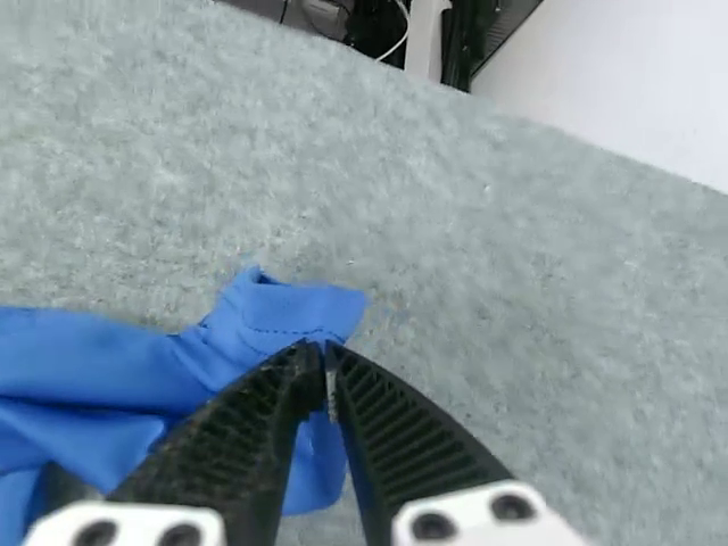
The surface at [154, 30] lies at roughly 10.7 inches from the camera.
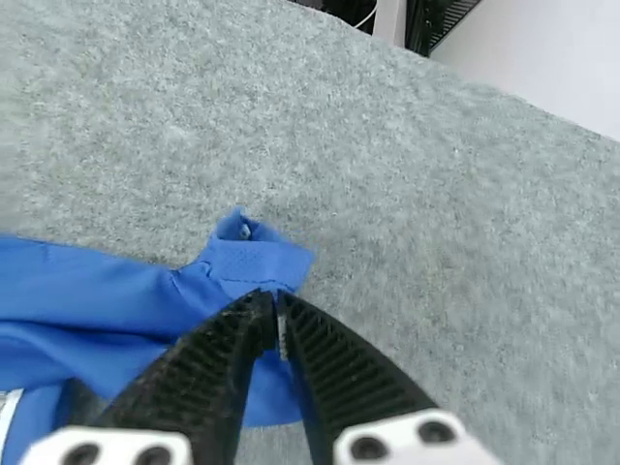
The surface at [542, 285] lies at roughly 11.3 inches from the camera.
